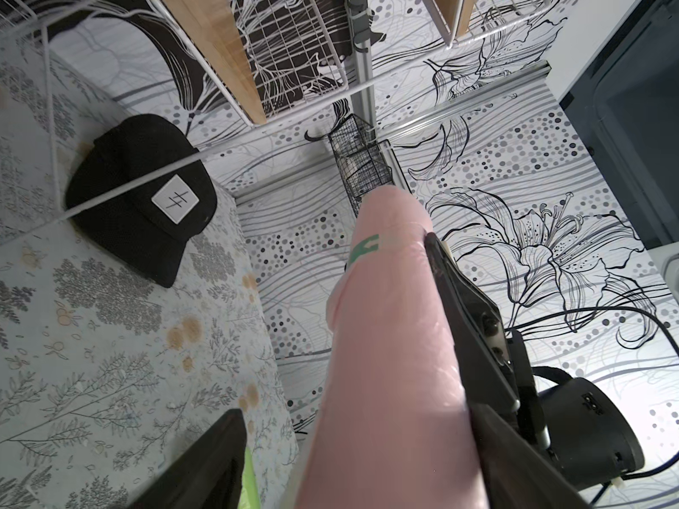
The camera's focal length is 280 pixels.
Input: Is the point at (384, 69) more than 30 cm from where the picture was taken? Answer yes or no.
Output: yes
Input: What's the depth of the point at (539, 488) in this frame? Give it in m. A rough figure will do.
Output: approximately 0.06 m
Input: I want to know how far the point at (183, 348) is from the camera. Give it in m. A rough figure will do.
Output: approximately 0.43 m
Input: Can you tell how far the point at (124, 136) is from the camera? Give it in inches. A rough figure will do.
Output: approximately 16 in
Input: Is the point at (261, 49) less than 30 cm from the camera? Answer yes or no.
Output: no
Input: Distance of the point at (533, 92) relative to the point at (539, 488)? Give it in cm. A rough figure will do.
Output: approximately 99 cm
